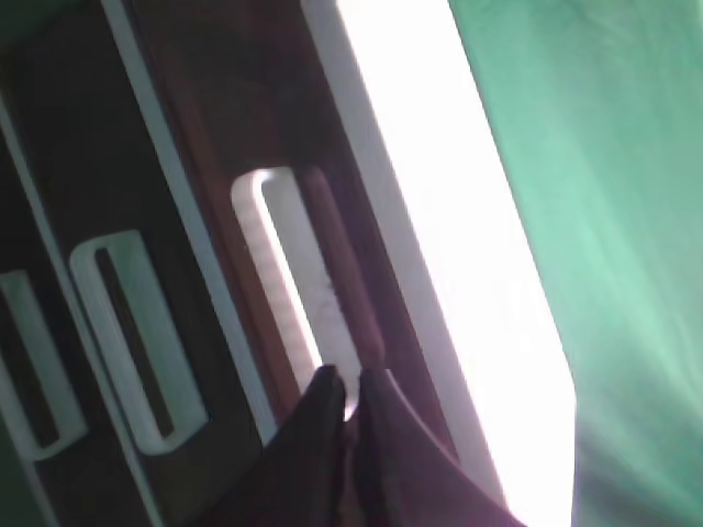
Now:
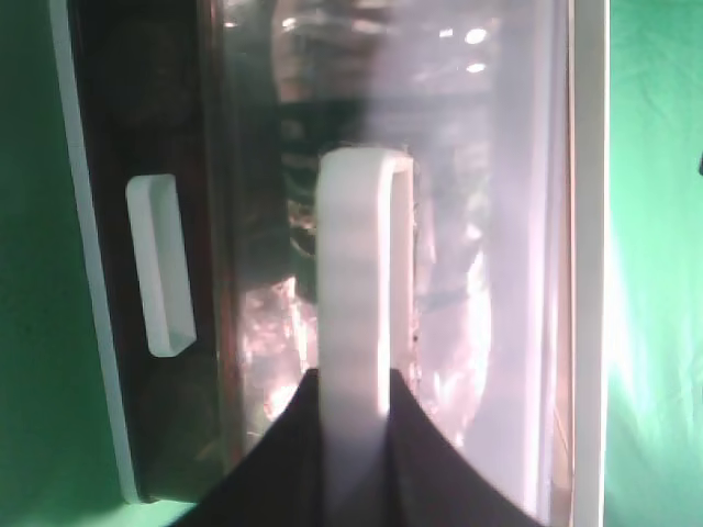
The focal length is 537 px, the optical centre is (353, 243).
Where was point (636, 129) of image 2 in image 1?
[576, 64]
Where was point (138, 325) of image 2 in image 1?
[46, 432]
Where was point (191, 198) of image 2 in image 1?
[42, 298]
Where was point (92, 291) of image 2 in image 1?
[3, 407]
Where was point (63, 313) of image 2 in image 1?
out of view
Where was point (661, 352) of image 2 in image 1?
out of view
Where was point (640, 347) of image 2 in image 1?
[674, 321]
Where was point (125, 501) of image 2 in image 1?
out of view
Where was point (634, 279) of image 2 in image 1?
[636, 240]
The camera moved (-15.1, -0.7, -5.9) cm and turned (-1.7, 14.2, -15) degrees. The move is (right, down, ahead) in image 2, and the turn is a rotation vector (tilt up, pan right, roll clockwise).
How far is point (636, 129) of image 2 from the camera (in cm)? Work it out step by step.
In image 1: (576, 64)
Lens distortion: small
Corrected for the turn = (576, 64) rotated by (1.7, -14.2, 15) degrees = (471, 104)
Shift in x = 471 - 636 = -165 px
Pixels from centre = 471 - 353 = 118 px
Depth = (focal length * move right - pixels from centre * move ahead) / shift = (537 * (-15.1) - 118 * (-5.9)) / (-165) = (-8108.7 - (-696.2)) / (-165) = -7412.5 / (-165) = 44.9 cm
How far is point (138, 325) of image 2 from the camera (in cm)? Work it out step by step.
In image 1: (46, 432)
Lens distortion: small
Corrected for the turn = (46, 432) rotated by (1.7, -14.2, 15) degrees = (-208, 330)
Shift in x = -208 - 138 = -346 px
Pixels from centre = -208 - 353 = -561 px
Depth = (focal length * move right - pixels from centre * move ahead) / shift = (537 * (-15.1) - (-561) * (-5.9)) / (-346) = (-8108.7 - 3309.9) / (-346) = -11418.6 / (-346) = 33.0 cm
